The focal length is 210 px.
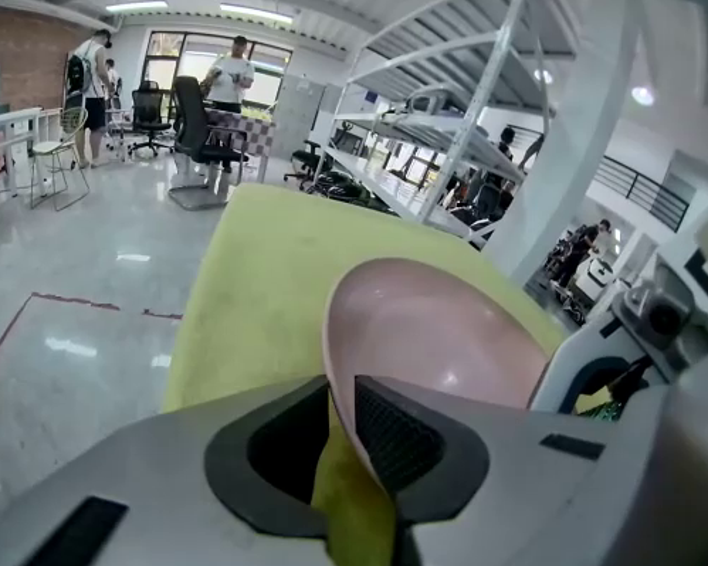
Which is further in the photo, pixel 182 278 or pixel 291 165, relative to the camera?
pixel 291 165

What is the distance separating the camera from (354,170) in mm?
1499

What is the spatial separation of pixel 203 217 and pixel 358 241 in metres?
1.692

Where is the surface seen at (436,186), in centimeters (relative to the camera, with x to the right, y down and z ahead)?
(32.9, -37.8, 77.9)

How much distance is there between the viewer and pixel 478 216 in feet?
5.038

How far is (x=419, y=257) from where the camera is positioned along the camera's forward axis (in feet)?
1.208

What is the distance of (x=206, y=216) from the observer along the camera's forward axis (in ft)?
4.786

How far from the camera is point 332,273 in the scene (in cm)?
23.2

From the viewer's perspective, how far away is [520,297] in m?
0.450

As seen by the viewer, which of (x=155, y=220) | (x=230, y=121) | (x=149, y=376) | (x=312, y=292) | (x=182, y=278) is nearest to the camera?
(x=312, y=292)

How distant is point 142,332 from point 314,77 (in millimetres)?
5639

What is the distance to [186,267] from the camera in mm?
1022

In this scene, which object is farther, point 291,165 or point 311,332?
point 291,165

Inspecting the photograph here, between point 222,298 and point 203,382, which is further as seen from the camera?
point 222,298

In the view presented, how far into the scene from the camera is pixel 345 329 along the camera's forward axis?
0.152m

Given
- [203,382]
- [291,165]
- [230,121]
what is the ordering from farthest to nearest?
[291,165] → [230,121] → [203,382]

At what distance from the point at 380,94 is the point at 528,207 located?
206.3 cm

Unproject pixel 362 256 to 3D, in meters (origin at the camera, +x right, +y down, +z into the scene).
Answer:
(0.012, -0.037, 0.288)

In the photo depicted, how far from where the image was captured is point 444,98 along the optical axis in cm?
81.7

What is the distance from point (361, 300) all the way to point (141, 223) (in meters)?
1.845

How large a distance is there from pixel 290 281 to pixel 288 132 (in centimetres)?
545.4

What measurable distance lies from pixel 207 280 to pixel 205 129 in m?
1.671

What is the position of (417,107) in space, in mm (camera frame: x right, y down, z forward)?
(355, -932, 925)
